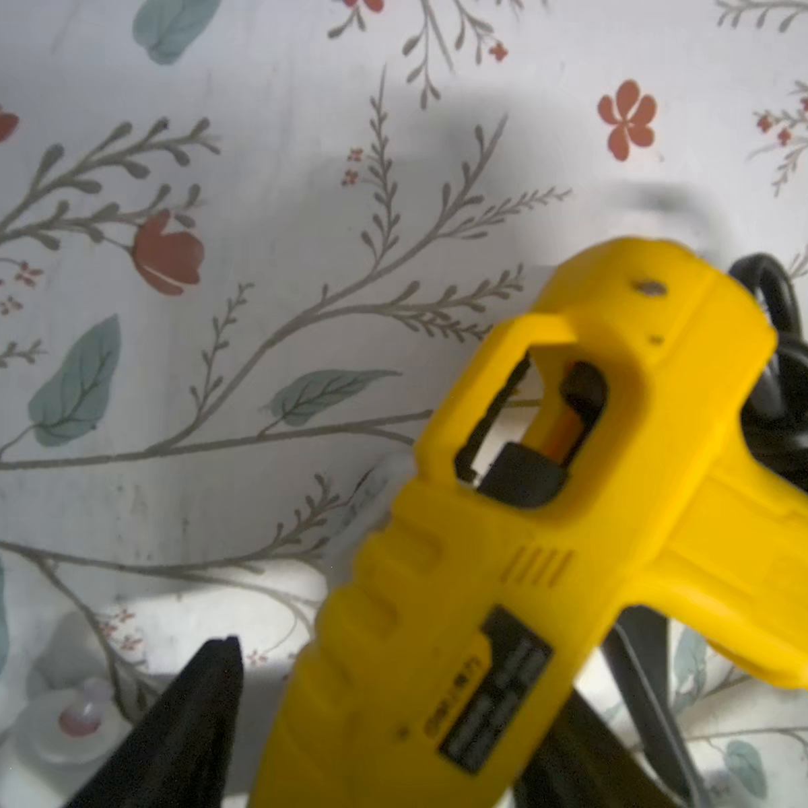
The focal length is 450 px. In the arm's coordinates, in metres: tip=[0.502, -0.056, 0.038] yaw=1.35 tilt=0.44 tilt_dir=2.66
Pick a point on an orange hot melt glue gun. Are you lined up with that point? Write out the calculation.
Orange hot melt glue gun: at (473, 613)
Where the gripper would land: (353, 607)
Offset right in the picture ~ 0.012 m
Offset up in the picture ~ 0.024 m
Picture right, in the arm's axes = (cos(yaw), sin(yaw)) = (cos(1.35), sin(1.35)) = (0.219, 0.976)
Picture up, in the arm's axes = (-sin(yaw), cos(yaw)) = (-0.976, 0.219)
Move = offset right * picture right + offset up * picture up = 0.012 * (0.219, 0.976) + 0.024 * (-0.976, 0.219) = (-0.021, 0.017) m
New position = tip + move = (0.502, -0.056) + (-0.021, 0.017) = (0.481, -0.039) m
Length of the move = sqrt((-0.021)**2 + 0.017**2) = 0.027 m
Lined up (within 0.02 m)? 0.027 >= 0.02, so no
